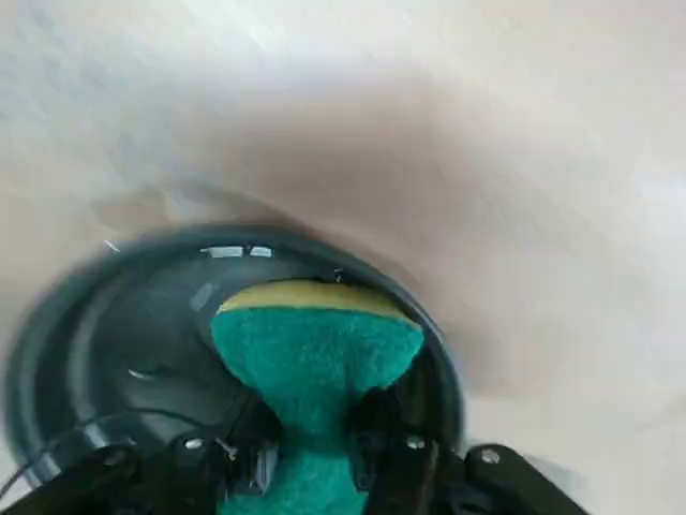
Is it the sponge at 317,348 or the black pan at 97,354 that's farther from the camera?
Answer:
The black pan
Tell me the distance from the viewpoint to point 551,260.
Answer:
Roughly 15.6 centimetres
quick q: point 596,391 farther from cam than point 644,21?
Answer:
Yes
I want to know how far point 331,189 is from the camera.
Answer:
Roughly 14.4 centimetres
